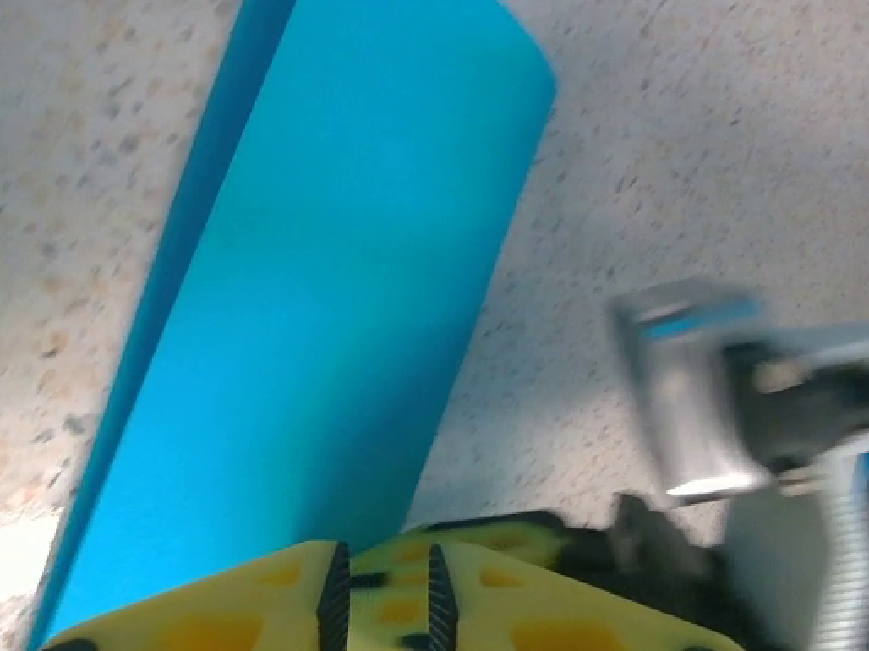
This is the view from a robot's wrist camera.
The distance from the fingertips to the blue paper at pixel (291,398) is 7.7 cm.
